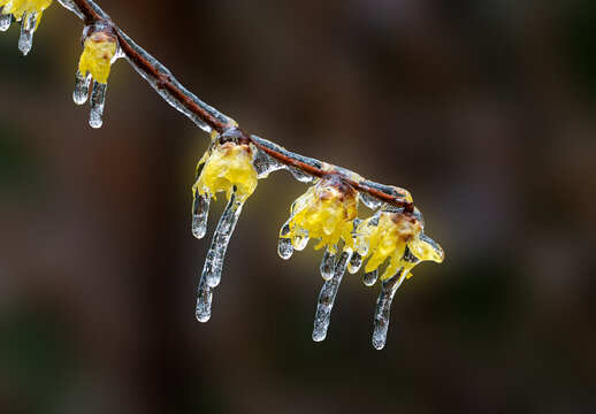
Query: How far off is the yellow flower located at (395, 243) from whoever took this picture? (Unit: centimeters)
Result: 20.2 centimeters
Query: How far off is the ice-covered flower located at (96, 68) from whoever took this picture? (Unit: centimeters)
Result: 19.2 centimeters
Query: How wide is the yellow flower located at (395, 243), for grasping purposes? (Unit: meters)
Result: 0.019 meters
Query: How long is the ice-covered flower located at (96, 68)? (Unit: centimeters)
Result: 2.1 centimeters
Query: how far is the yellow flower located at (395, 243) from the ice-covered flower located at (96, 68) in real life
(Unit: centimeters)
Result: 7.3 centimeters
